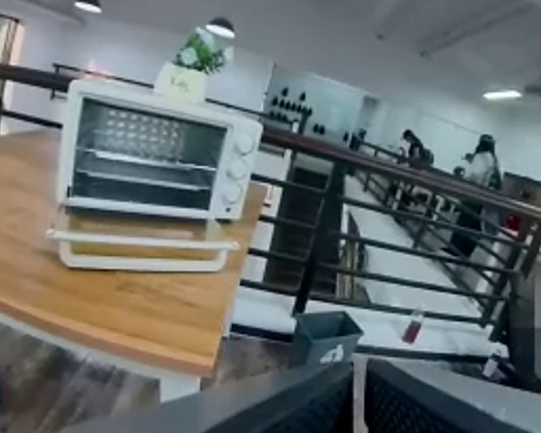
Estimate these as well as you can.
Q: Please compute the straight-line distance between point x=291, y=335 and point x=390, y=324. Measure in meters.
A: 0.59
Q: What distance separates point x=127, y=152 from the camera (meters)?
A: 0.92
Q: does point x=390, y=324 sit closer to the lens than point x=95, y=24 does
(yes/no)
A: yes
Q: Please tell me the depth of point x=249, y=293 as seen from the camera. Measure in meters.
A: 1.83
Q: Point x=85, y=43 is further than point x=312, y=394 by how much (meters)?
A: 5.23
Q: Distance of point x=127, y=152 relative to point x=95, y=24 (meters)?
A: 6.06
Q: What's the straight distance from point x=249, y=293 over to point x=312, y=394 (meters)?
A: 1.80
